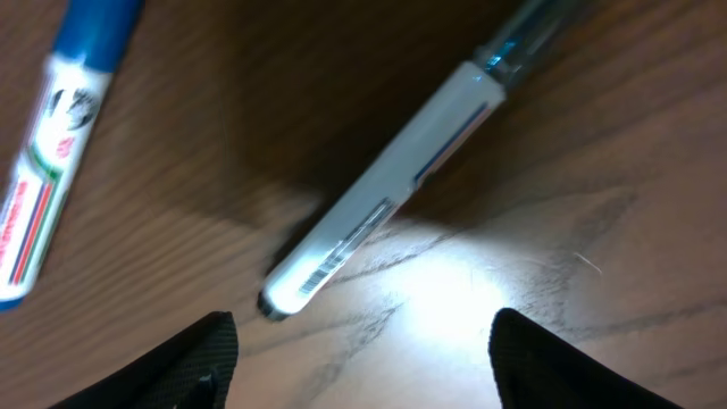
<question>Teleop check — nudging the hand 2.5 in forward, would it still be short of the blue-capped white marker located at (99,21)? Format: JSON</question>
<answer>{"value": false}</answer>
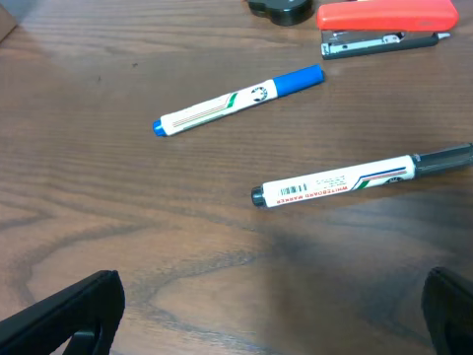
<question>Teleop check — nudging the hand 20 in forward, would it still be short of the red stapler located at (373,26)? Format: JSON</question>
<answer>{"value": false}</answer>
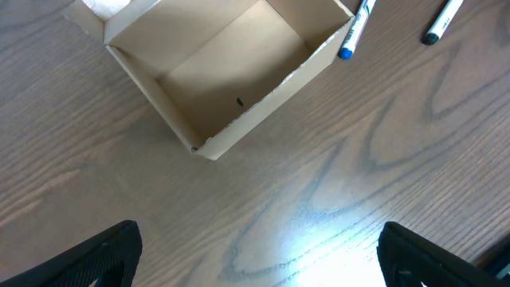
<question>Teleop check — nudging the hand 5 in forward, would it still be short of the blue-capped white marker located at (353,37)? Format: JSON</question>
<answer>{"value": true}</answer>
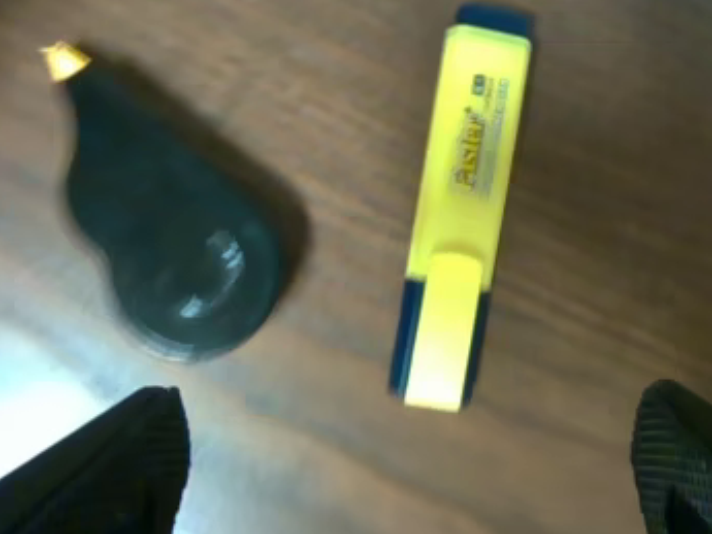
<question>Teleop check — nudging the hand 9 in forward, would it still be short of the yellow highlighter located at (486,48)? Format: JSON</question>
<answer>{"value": false}</answer>
